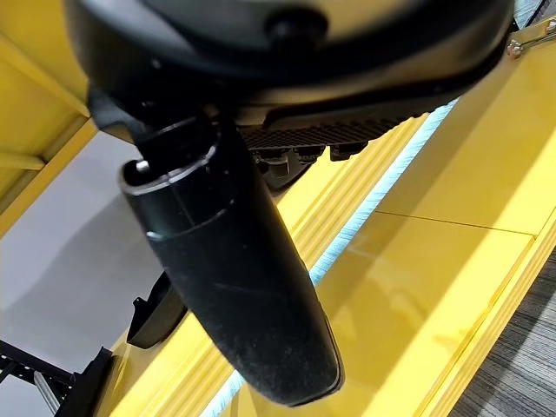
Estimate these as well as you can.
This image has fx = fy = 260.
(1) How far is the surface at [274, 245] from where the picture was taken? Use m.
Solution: About 0.063 m
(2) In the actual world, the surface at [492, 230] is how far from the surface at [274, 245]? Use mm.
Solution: About 562 mm
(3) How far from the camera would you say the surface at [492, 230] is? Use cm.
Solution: About 47.1 cm
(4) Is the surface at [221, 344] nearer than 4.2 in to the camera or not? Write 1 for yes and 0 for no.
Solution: 1
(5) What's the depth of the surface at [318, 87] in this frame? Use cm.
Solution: About 5.0 cm
